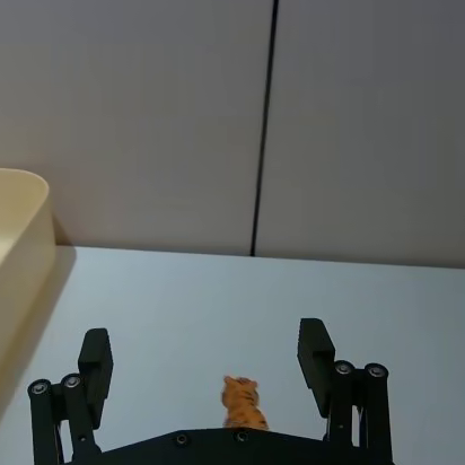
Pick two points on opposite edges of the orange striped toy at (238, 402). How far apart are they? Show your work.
Physical size: about 2.1 cm
Edge pixels: (222, 402), (259, 402)
Size in the image = 259 - 222 = 37 px
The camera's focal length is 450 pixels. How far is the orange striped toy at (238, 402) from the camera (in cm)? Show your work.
Distance = focal length * physical size / size in the image = 450 * 2.1 / 37 = 25.5 cm
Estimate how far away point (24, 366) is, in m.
0.33
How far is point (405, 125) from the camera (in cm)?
37.0
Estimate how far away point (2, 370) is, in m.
0.33
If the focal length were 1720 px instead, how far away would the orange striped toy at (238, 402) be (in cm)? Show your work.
Distance = focal length * physical size / size in the image = 1720 * 2.1 / 37 = 97.6 cm
